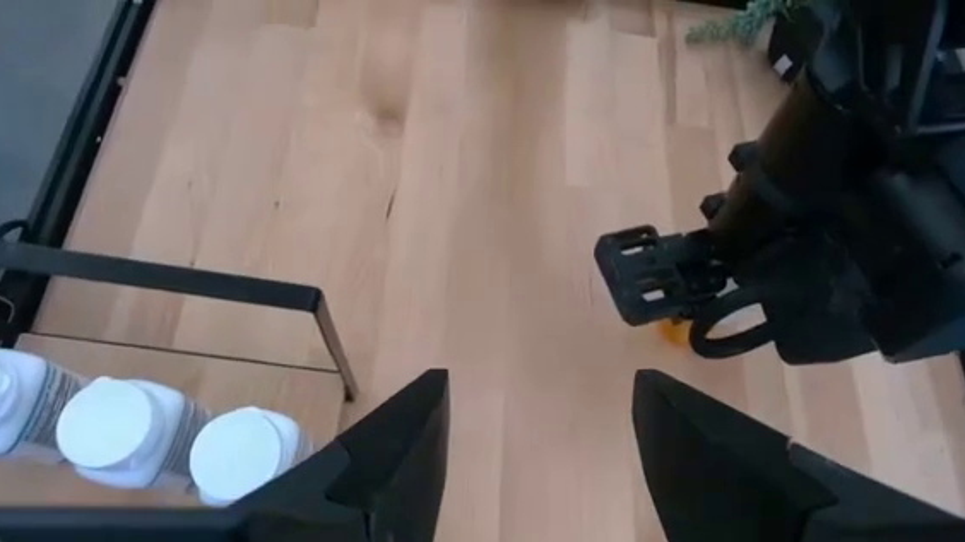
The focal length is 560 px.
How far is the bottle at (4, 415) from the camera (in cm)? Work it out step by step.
True span ~ 4.8 cm
Opposite edges: (0, 454), (11, 350)
Span in pixels = sqrt((11 - 0)**2 + (454 - 350)**2) = 105 px
Depth = focal length * true span / span in pixels = 560 * 4.8 / 105 = 25.6 cm
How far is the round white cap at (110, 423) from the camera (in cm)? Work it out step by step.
True span ~ 4.1 cm
Opposite edges: (59, 423), (159, 423)
Span in pixels = 159 - 59 = 100 px
Depth = focal length * true span / span in pixels = 560 * 4.1 / 100 = 23.0 cm
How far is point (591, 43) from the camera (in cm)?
54.6
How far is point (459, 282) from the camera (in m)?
0.433
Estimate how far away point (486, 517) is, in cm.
37.1
